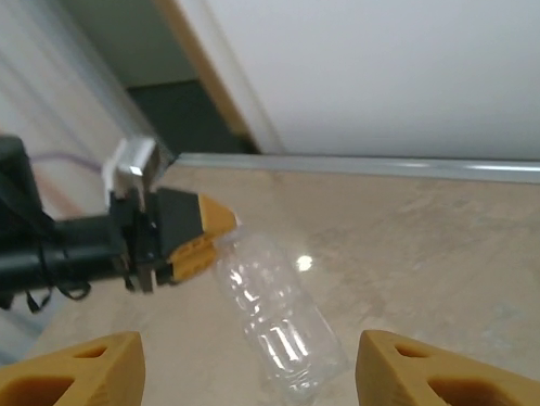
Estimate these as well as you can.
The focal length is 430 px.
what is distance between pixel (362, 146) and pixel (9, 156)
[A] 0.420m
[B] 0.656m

B

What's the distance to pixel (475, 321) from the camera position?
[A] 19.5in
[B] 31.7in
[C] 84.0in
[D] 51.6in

A

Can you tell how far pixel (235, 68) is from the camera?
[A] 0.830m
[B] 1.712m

A

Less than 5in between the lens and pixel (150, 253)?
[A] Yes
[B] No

B

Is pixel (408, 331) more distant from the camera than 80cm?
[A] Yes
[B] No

B

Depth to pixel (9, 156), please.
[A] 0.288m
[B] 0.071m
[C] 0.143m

A

